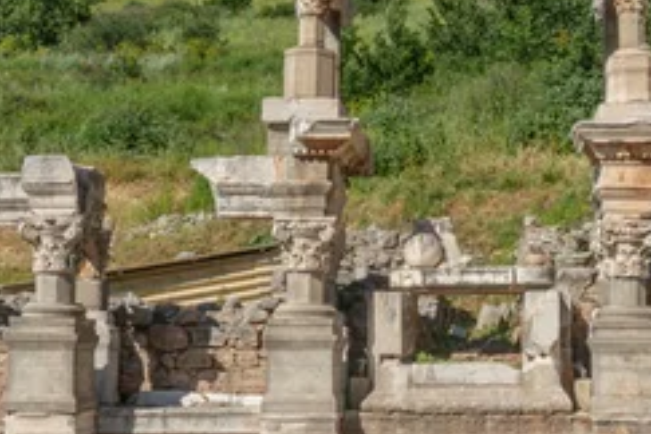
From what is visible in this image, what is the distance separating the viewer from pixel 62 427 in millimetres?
11704

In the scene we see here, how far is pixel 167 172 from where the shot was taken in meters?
26.3

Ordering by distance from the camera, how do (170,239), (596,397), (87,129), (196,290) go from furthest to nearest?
(87,129), (170,239), (196,290), (596,397)

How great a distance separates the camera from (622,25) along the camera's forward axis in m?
12.6

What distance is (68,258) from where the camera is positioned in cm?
1241

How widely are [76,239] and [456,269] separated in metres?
3.67

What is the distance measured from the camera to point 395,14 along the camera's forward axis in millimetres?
34510

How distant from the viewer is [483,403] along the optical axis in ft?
37.6

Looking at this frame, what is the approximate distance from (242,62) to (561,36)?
1174 cm

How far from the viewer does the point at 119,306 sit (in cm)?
1393

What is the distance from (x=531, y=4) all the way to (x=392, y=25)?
184 inches

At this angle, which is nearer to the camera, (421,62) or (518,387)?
(518,387)

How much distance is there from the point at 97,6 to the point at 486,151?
3267cm

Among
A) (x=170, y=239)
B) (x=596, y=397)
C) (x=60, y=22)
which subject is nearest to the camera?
(x=596, y=397)

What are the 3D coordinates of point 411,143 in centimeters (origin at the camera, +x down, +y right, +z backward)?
(-134, 157, -2313)

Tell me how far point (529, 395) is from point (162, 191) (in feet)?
49.5

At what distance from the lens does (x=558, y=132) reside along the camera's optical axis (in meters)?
22.2

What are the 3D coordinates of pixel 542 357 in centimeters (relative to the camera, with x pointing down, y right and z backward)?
(131, 202, -1164)

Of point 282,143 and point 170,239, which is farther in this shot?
point 170,239

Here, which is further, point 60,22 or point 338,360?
point 60,22

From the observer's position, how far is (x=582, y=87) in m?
22.9

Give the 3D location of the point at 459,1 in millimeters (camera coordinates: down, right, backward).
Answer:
(-5597, 3496, -33033)

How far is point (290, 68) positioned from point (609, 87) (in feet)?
10.5
